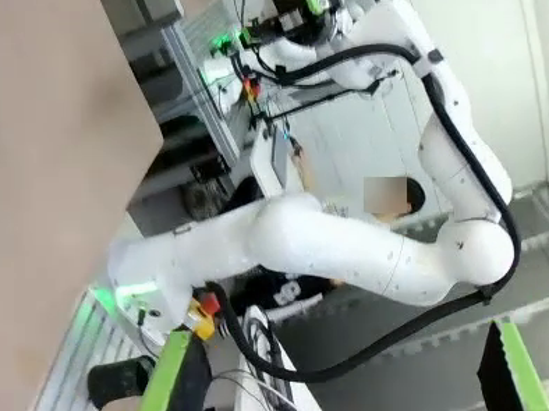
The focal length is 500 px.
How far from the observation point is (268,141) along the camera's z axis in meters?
2.41

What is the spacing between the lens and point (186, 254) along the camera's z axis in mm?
880

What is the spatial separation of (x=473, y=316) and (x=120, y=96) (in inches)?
119.42

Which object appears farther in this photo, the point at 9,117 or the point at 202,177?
the point at 202,177

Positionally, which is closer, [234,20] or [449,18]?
[234,20]

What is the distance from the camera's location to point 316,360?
11.397 feet

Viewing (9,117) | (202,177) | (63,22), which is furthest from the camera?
(202,177)

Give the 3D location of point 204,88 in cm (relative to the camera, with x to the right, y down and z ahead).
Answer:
(-27.3, -44.3, 186.9)

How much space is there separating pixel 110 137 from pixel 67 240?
0.23 metres

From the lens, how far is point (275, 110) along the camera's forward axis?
8.379ft

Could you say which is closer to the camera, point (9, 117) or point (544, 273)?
point (9, 117)

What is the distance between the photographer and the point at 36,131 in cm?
58.8

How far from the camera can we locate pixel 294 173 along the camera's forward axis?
2.70 metres

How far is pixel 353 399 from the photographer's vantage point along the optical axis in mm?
3106

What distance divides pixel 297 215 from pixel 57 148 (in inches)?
15.70

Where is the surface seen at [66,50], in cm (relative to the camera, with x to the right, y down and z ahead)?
(-31.9, -23.1, 69.5)

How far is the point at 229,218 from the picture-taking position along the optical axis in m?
0.90

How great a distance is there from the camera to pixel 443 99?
2.372 ft

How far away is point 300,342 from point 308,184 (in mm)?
1366

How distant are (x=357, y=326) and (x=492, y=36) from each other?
7.553 ft

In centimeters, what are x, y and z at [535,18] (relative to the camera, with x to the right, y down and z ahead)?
(176.4, -130.5, 296.6)

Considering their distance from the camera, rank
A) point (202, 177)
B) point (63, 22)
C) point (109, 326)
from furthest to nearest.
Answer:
point (202, 177)
point (109, 326)
point (63, 22)

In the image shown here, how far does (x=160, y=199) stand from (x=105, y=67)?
7.170 feet
